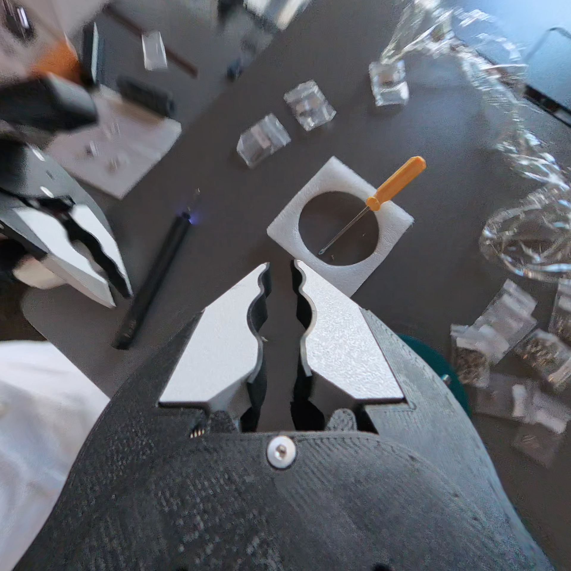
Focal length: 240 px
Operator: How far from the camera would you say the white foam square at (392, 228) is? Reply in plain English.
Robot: The estimated depth of the white foam square at (392, 228) from the camera is 262 mm.
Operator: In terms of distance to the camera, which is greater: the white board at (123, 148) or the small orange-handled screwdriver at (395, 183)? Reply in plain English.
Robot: Measured from the camera, the farther of the white board at (123, 148) and the small orange-handled screwdriver at (395, 183) is the white board.
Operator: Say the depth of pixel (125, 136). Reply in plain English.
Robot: Along the camera's viewing axis, pixel (125, 136) is 714 mm out.
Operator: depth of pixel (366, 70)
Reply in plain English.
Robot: Pixel (366, 70) sits 305 mm from the camera.
